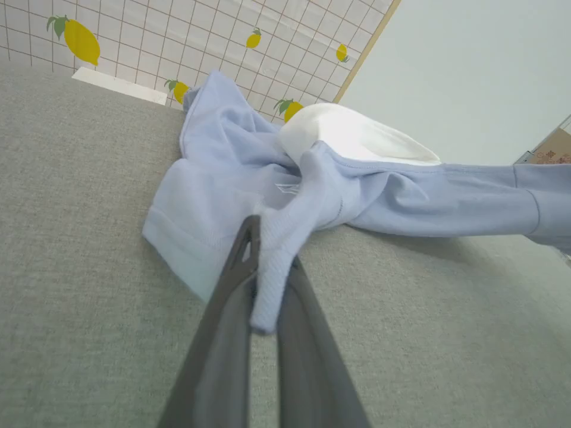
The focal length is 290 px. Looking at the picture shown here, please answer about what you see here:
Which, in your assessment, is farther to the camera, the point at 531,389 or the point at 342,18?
the point at 342,18

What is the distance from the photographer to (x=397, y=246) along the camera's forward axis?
0.30 meters

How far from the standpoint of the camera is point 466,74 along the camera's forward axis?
1.10m

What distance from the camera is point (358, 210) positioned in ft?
0.91

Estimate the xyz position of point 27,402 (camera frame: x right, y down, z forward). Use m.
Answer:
(-0.098, 0.073, 0.097)

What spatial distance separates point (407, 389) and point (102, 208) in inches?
8.62

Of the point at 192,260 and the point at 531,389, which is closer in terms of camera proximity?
the point at 192,260

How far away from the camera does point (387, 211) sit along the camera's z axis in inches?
11.27

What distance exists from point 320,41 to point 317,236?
67.8 cm

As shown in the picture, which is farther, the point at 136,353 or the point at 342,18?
the point at 342,18

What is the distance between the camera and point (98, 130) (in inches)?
8.43

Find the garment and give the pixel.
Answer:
(228, 178)

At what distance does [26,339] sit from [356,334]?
18.0cm

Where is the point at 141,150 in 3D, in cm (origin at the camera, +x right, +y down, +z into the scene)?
(-11.6, -5.2, 22.1)

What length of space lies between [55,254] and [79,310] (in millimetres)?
35

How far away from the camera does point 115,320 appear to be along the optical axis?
130 millimetres

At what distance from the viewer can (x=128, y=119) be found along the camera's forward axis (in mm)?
244

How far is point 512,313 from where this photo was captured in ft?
1.03
